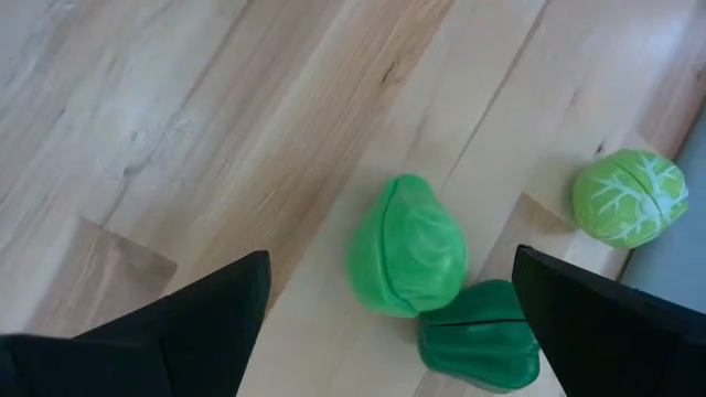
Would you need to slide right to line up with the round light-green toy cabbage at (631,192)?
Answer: yes
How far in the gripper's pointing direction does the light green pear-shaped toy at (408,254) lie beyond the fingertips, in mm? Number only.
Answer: 21
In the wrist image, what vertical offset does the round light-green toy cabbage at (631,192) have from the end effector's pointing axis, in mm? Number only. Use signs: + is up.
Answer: 2
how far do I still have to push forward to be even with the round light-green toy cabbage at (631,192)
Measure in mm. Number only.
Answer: 65
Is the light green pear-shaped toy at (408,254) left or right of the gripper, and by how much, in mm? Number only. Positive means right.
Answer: 9
